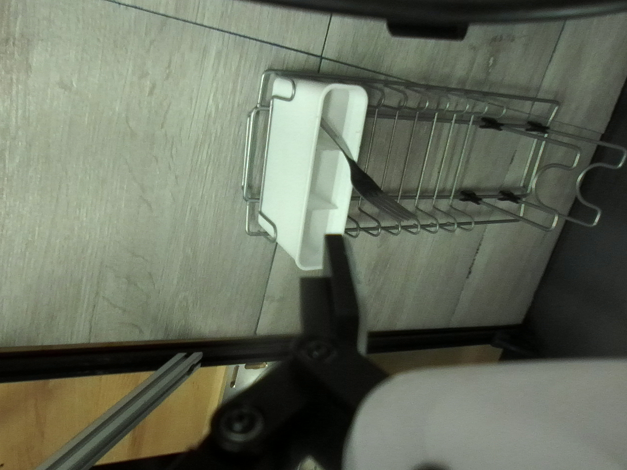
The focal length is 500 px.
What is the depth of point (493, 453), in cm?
7.0
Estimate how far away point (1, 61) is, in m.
0.369
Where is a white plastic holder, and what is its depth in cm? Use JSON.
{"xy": [307, 182], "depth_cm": 39.8}
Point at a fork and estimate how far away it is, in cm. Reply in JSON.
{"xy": [366, 185], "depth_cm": 40.2}
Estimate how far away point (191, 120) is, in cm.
44.6
